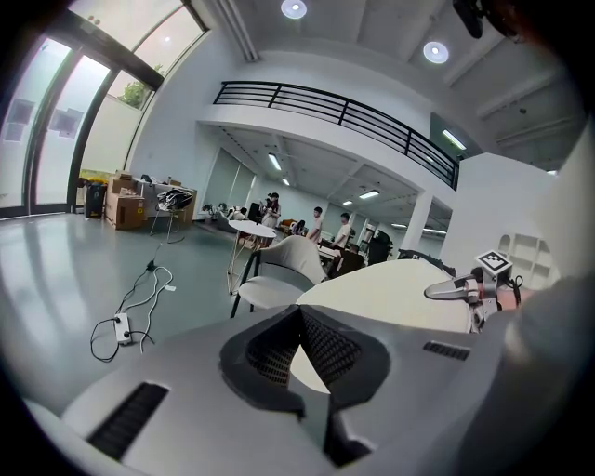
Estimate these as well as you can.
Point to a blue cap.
not visible
Is there a chair in view?
yes
